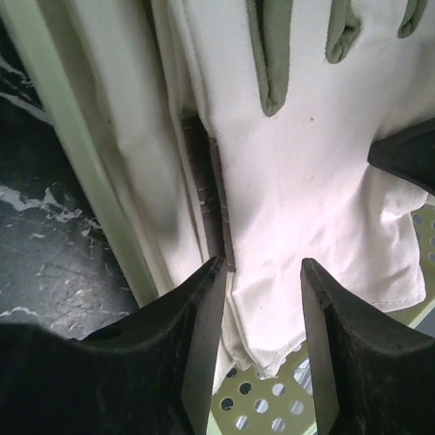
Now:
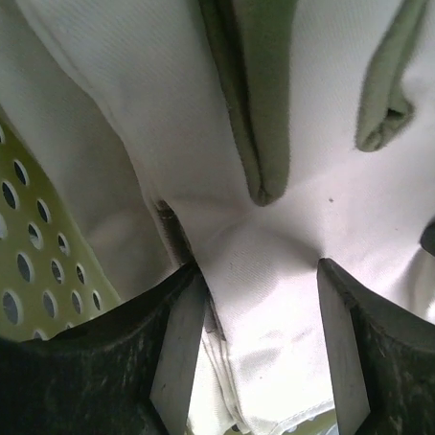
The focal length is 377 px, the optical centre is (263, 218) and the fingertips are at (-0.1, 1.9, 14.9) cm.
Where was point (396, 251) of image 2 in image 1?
[352, 170]
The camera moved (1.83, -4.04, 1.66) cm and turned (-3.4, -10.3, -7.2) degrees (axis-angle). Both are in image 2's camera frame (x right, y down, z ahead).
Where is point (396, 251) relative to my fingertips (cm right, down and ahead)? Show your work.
Match in image 1: (352, 170)
Lens distortion: small
Without the rotation = (352, 170) rotated by (3.4, 10.3, 7.2) degrees = (436, 160)
Shift in y = 160 - 251 = -91 px
Pixels from centre = 160 - 218 = -58 px
Depth = (focal length * move down - pixels from centre * move ahead) / shift = (377 * (-4.04) - (-58) * 1.66) / (-91) = (-1523.08 - (-96.28)) / (-91) = -1426.8 / (-91) = 15.7 cm
Right of the camera = (x - centre x) * depth / focal length = (396 - 263) * 15.7 / 377 = 5.5 cm
Down from the camera = (y - centre y) * depth / focal length = (251 - 218) * 15.7 / 377 = 1.4 cm
Offset = (right, down, depth) - fingertips = (5.5, 1.4, 15.7) - (-0.1, 1.9, 14.9) = (5.6, -0.5, 0.8) cm
Would closing now pinch that exact spot? no
